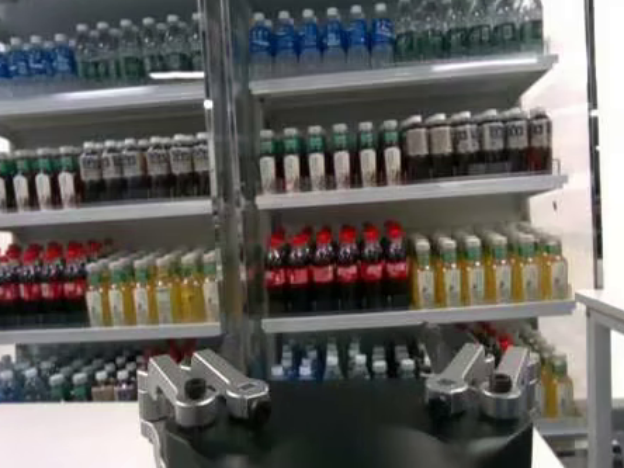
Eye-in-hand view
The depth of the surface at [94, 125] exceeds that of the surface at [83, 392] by 0.25 meters.
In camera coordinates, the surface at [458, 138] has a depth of 1.31 meters.
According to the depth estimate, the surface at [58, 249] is 1.56 meters from the camera.
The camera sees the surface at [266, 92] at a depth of 1.35 meters.
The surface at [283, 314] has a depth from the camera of 1.35 meters.
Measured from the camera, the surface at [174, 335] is 1.35 meters away.
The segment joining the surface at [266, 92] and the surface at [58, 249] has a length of 0.87 meters.
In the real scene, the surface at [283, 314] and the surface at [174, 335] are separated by 0.32 meters, point to point.
